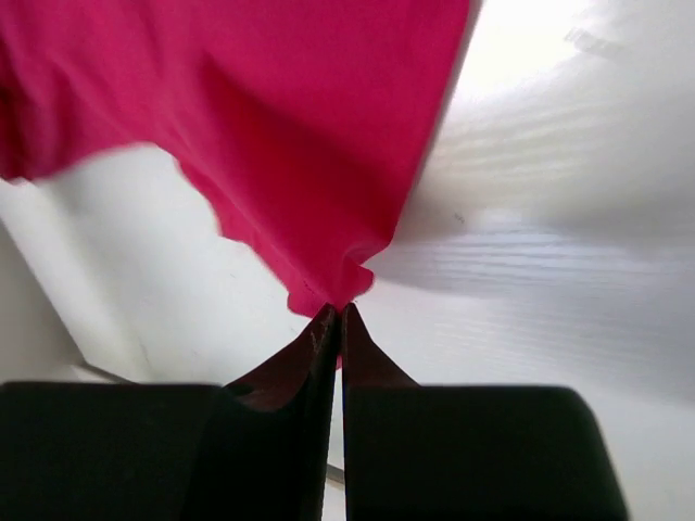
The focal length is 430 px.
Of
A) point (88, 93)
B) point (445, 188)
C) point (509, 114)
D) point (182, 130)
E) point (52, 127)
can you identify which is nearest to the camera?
point (509, 114)

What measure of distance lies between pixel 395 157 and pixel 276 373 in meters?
0.113

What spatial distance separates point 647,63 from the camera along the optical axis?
0.116 m

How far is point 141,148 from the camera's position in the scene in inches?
11.42

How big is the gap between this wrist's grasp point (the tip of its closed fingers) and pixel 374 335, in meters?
0.088

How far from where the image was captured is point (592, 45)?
0.121m

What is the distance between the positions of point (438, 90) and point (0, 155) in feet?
1.378

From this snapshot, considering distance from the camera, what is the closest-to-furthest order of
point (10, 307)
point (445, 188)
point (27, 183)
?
point (445, 188)
point (27, 183)
point (10, 307)

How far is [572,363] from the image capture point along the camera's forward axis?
16.9 centimetres

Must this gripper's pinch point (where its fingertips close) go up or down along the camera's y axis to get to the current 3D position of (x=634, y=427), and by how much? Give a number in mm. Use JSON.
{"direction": "down", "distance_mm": 48}

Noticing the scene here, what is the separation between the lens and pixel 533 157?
0.144m

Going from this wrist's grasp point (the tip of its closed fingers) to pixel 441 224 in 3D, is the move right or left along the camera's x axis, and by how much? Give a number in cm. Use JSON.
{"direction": "right", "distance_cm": 4.1}

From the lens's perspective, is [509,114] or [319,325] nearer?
[319,325]

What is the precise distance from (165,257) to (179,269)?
0.018 metres

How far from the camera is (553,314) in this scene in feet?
0.542

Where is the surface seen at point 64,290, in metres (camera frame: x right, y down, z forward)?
(-0.392, 0.044, 0.565)

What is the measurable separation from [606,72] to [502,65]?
0.031m

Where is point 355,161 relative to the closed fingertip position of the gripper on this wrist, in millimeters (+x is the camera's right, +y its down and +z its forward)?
(5, -61, 35)

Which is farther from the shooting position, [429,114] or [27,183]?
[27,183]

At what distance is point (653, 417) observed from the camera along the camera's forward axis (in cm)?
15.9

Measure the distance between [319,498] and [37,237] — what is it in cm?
60.8

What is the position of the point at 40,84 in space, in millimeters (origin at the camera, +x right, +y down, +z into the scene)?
(-235, -129, 313)

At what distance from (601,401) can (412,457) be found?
0.567 feet

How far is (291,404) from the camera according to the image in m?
0.063

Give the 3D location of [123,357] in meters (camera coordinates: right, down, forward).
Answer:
(-0.301, 0.129, 0.543)

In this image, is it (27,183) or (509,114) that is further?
(27,183)

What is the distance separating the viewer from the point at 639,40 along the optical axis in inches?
4.52
